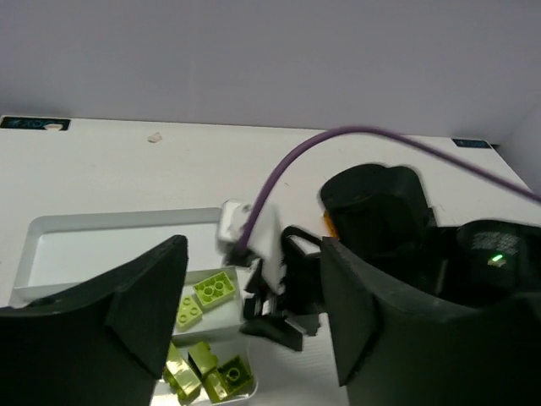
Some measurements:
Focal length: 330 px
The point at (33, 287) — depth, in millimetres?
roughly 403mm

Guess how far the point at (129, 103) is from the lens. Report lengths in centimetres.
roughly 62.3cm

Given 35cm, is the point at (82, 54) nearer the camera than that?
nope

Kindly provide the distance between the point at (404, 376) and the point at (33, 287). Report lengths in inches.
roughly 18.3in

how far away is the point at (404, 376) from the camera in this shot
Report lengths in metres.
roughly 0.063m

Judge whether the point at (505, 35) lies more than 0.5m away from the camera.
yep

